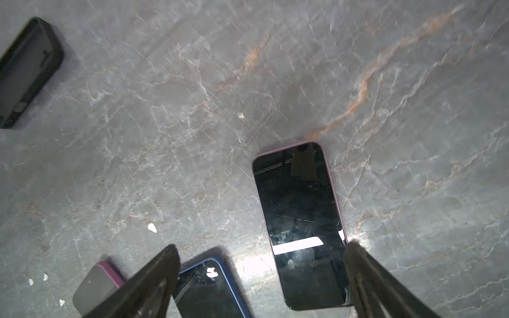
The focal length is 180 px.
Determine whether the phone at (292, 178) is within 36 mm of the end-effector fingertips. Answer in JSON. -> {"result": false}
